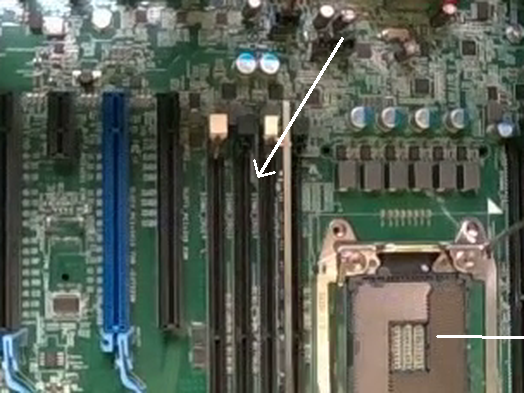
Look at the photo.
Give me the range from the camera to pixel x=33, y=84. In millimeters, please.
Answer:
Approximately 260 mm.
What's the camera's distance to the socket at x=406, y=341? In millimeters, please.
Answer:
Approximately 275 mm.
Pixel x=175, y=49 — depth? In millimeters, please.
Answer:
Approximately 269 mm.
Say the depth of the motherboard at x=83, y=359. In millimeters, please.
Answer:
Approximately 256 mm.
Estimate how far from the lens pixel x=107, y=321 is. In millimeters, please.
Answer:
Approximately 249 mm.
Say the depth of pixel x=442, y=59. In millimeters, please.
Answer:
Approximately 286 mm.
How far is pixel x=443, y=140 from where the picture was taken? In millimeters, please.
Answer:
Approximately 283 mm.
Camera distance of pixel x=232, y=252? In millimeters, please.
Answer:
Approximately 266 mm.
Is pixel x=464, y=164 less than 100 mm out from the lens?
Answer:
Nope.
